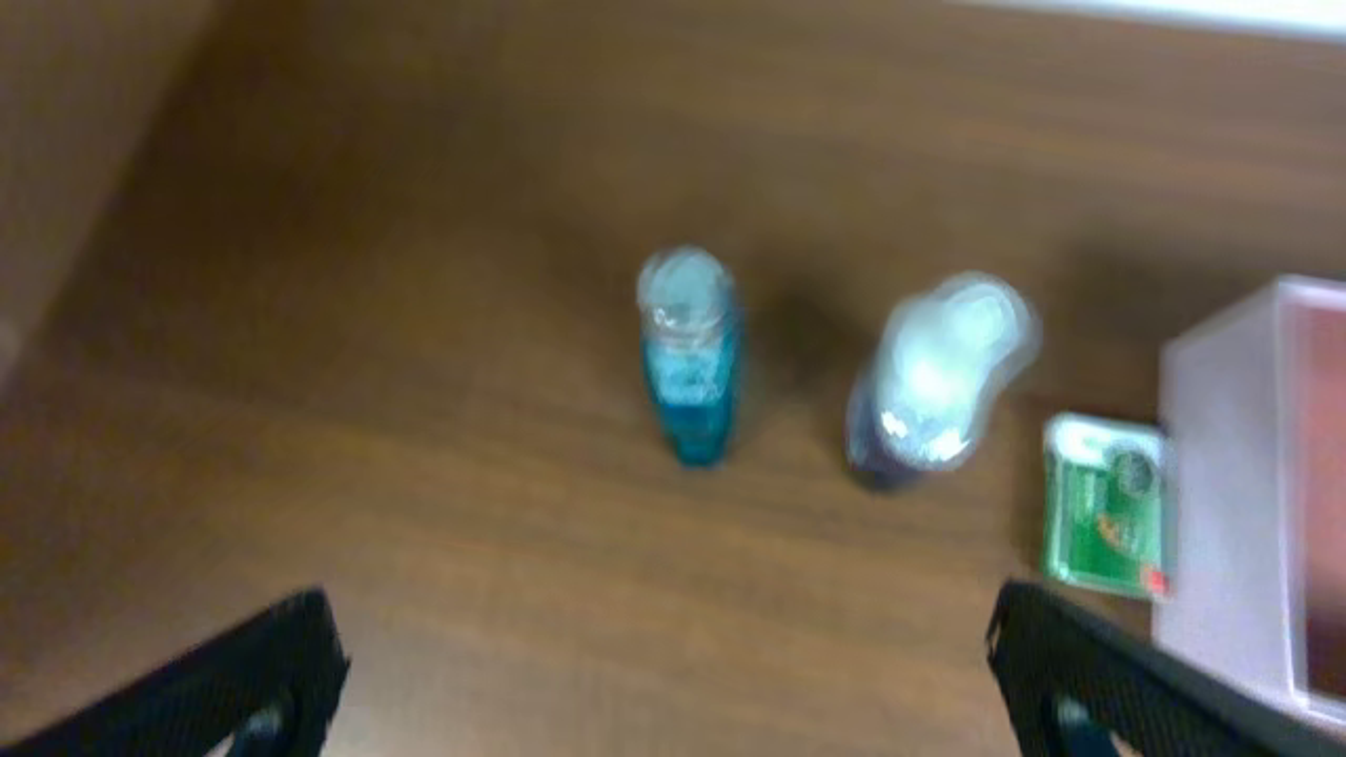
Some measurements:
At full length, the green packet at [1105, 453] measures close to 9.2 centimeters.
